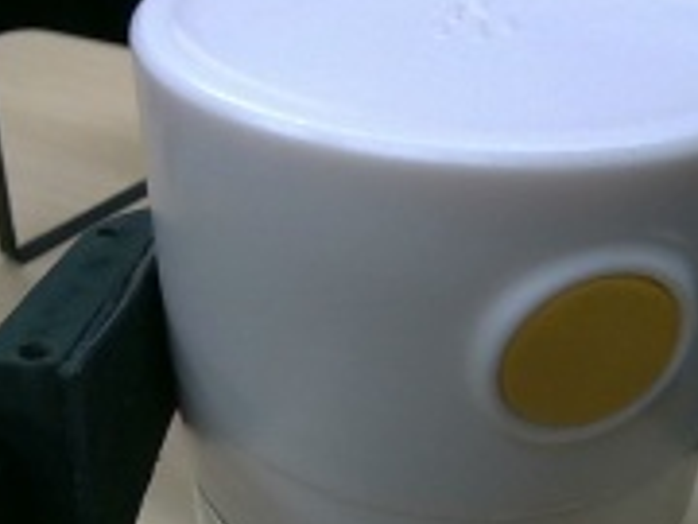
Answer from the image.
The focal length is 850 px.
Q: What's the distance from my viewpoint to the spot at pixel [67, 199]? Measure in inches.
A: 18.1
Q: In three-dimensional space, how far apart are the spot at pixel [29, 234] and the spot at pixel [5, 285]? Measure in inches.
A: 1.9
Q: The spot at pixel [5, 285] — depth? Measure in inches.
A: 15.2
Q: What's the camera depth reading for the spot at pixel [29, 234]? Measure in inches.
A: 16.8
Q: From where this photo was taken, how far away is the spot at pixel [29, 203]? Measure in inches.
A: 17.9
